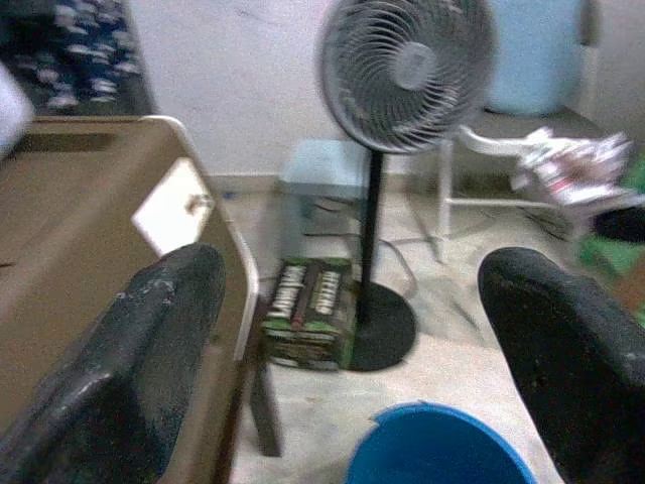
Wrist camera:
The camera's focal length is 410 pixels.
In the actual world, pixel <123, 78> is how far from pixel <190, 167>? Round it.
Roughly 34 inches in a straight line.

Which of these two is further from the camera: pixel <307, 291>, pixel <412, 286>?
That's pixel <412, 286>.

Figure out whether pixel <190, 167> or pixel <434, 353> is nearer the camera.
Going with pixel <190, 167>.

